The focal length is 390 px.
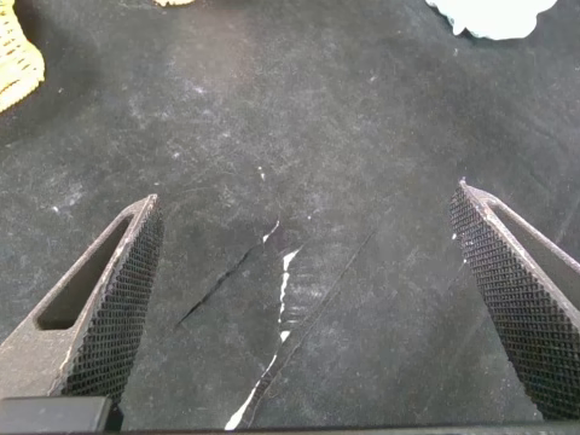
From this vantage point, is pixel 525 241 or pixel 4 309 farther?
pixel 4 309

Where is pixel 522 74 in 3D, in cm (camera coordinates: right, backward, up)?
(21.7, -36.9, 13.4)

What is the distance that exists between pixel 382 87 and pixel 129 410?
28.2 cm

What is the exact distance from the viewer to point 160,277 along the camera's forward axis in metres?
0.21

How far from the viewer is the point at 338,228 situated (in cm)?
25.7

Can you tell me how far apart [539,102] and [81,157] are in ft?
1.25

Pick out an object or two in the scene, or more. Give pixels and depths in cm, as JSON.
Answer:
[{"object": "white tear", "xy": [283, 278], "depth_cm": 23.4}]

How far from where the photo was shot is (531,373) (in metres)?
0.09

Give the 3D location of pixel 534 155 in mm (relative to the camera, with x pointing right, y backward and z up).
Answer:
(204, -332, 52)

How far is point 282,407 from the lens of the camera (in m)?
0.21

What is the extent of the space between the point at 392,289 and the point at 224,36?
22.0cm

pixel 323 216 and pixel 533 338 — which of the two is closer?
pixel 533 338

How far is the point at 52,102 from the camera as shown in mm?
238

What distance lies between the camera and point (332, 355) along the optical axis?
223 millimetres

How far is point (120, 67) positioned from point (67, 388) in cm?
24.8

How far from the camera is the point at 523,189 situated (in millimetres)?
314

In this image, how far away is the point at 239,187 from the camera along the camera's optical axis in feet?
0.82

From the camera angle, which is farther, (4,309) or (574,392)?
(4,309)
